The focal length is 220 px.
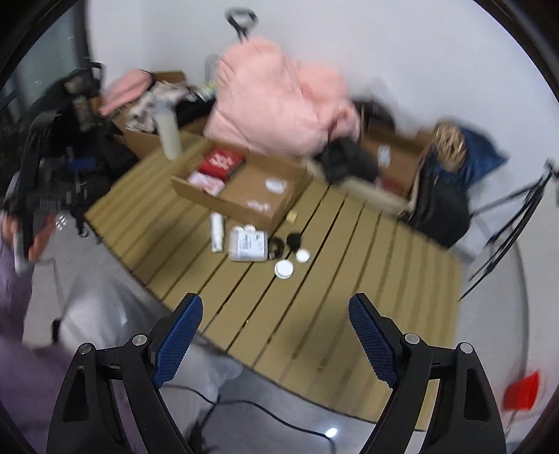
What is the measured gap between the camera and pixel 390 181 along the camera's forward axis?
2.140 ft

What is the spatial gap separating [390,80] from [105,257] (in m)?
1.683

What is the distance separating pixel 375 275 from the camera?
472 millimetres

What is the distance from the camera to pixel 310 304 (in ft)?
1.406

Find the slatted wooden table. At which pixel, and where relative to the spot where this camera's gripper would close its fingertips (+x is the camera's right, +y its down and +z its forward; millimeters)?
(313, 296), offset (78, 90, 308)

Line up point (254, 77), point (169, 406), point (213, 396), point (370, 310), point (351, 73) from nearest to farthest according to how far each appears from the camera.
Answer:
point (370, 310)
point (169, 406)
point (213, 396)
point (254, 77)
point (351, 73)

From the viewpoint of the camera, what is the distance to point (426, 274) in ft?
1.571

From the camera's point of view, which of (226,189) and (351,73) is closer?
(226,189)

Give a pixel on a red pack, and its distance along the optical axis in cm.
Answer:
(221, 160), 60.5 cm

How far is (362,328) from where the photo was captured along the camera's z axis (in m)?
0.090

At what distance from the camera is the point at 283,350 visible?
0.372m

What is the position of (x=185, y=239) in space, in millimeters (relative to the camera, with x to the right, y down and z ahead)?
(-222, 7, 491)

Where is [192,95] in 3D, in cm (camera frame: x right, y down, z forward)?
(-38.7, -64.8, 77.6)

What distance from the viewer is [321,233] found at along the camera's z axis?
1.733 feet

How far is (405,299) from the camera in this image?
44.0 cm

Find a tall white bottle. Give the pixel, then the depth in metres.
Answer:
(169,134), 0.576 metres

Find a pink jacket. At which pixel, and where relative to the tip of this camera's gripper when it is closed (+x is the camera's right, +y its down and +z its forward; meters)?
[279, 101], offset (0.008, -0.444, 0.426)

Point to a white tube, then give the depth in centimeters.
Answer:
(216, 232), 47.9 centimeters

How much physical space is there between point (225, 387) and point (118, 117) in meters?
1.589

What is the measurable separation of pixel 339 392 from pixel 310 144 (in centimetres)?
63.7

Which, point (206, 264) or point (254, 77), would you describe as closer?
point (206, 264)

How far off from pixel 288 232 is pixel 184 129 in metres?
0.663

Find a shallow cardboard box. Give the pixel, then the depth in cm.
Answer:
[196,190], 50.7 cm
